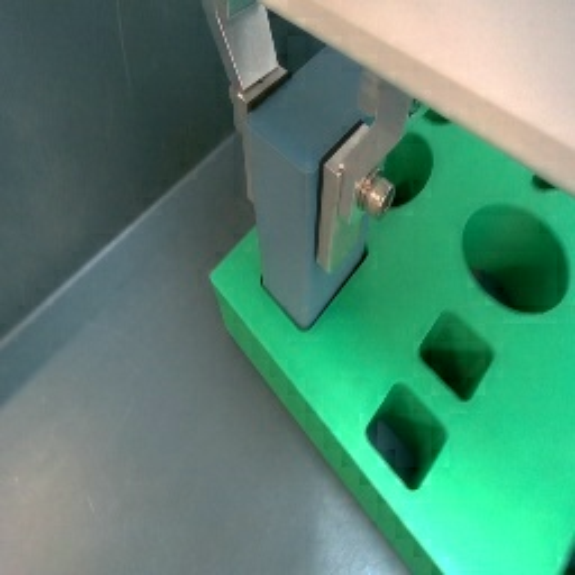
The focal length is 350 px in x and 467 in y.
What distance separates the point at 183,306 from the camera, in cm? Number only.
23.1
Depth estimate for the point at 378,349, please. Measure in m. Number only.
0.163
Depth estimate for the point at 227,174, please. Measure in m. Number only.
0.275
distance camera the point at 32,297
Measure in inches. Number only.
9.0
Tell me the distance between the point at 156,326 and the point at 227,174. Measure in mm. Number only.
106
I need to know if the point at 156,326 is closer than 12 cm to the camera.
no
